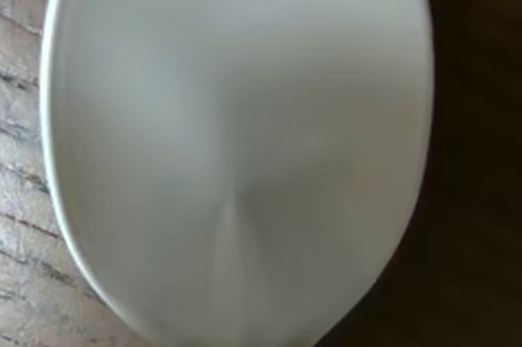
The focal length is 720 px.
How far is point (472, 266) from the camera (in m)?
0.088
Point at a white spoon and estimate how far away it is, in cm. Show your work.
Location: (237, 43)
Endpoints: (49, 167), (421, 167)
Size in the image = 421 − 49 = 372 px
Actual size ≈ 4.2 cm
Distance from the camera = focal length × actual size ÷ size in the image = 720 × 4.2 ÷ 372 = 8.1 cm
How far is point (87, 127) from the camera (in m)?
0.079
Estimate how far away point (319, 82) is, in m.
0.077
